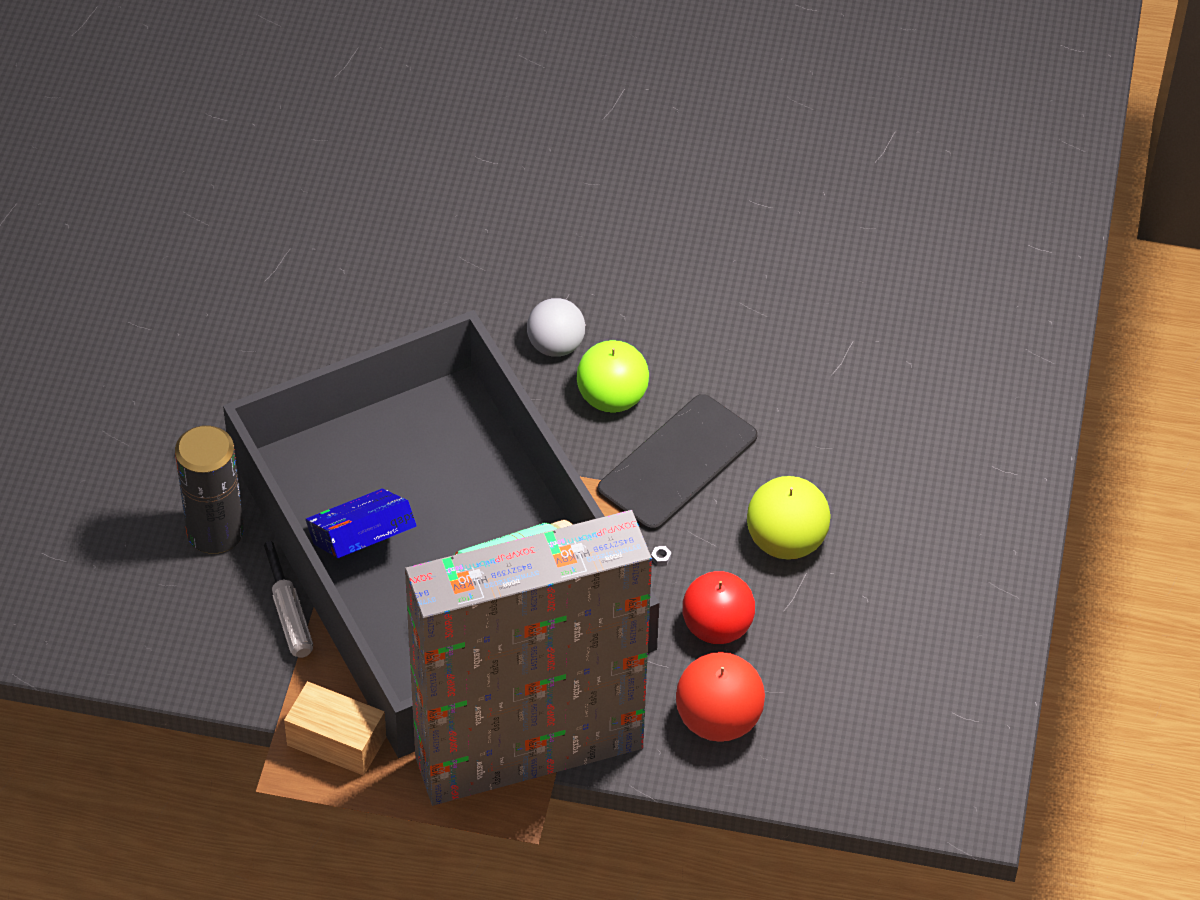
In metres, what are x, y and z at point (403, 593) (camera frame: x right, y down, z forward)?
(-0.181, 0.132, 3.068)

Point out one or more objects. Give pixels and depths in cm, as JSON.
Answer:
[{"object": "box", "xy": [360, 522], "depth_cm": 303.0}, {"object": "screwdriver", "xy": [289, 608], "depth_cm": 303.5}]

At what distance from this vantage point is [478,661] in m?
2.777

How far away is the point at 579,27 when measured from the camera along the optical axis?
351.6 cm

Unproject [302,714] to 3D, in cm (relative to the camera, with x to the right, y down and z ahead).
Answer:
(-26.3, 23.3, 294.1)

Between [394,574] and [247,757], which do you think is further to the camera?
[247,757]

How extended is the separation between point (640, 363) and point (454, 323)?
0.594ft

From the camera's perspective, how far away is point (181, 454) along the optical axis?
9.836 ft

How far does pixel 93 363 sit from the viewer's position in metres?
3.232

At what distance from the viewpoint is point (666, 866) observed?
359.6 cm

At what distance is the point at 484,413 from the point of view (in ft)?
10.488

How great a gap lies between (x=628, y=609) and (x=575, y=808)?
89.0 centimetres

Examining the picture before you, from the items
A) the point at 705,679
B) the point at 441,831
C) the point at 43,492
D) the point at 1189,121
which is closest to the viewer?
the point at 705,679

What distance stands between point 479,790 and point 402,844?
689mm

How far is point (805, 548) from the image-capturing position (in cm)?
306.5

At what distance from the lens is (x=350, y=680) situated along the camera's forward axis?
301.3 centimetres

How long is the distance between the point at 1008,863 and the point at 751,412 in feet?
1.769

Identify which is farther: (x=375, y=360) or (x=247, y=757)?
(x=247, y=757)
